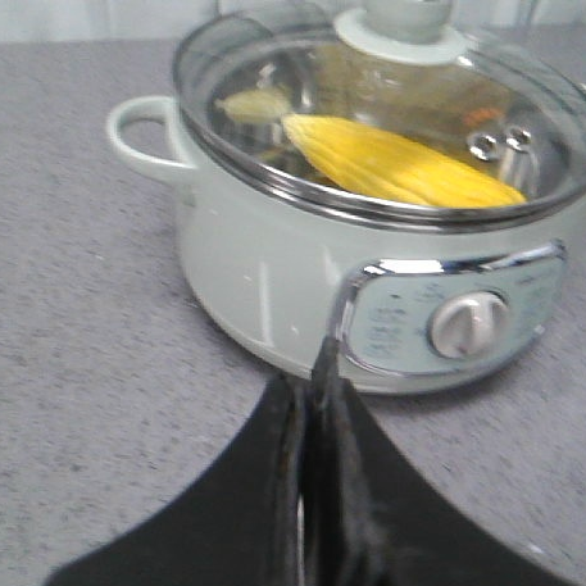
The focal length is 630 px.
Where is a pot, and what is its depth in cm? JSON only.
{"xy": [431, 294], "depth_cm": 28.5}
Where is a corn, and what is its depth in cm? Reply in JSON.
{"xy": [371, 160], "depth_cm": 39.5}
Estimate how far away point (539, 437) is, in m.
0.358
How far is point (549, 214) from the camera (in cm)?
28.6
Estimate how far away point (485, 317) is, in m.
0.298
